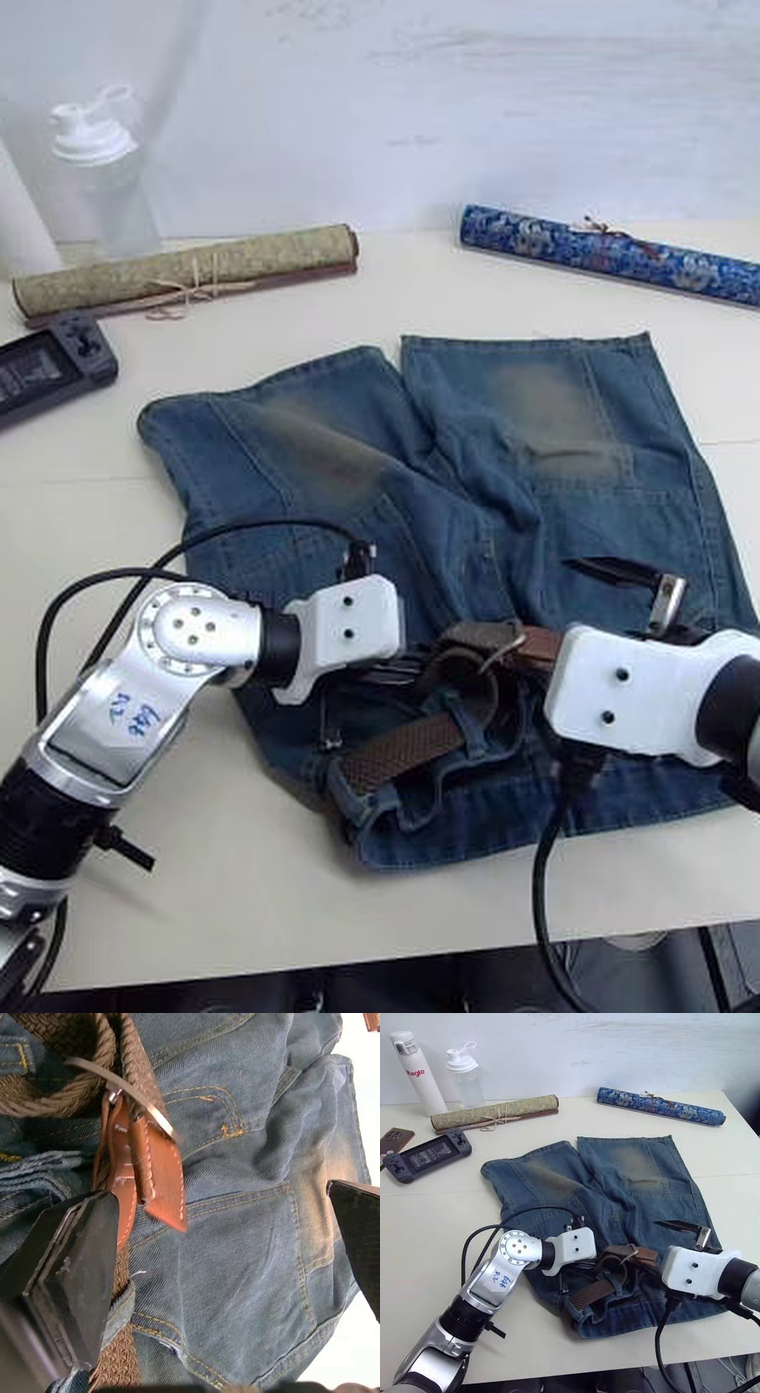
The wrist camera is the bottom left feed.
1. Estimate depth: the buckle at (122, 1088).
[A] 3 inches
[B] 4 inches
B
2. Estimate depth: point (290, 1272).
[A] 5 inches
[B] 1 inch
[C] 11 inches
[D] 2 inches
C
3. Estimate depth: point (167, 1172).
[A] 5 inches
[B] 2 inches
A
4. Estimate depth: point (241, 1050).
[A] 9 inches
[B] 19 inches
A
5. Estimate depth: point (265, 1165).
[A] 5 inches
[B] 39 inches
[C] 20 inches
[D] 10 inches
D
